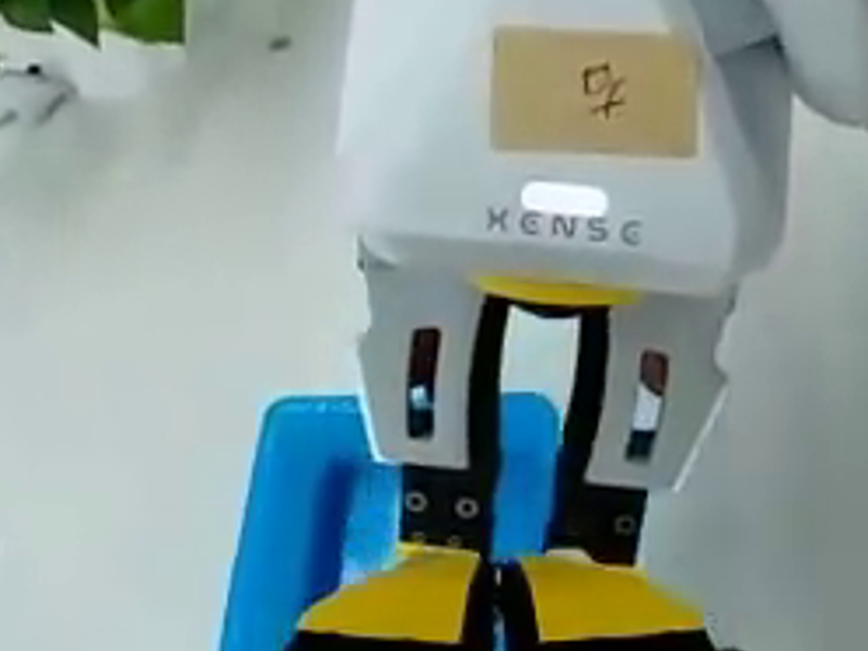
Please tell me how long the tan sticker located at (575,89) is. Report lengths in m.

0.026 m.

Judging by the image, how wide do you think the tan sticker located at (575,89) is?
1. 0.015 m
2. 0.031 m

1

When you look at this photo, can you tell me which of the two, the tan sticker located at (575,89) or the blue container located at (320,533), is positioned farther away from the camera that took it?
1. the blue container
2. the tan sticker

1

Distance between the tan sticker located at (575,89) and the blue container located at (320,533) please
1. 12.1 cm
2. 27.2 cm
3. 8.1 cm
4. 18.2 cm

2

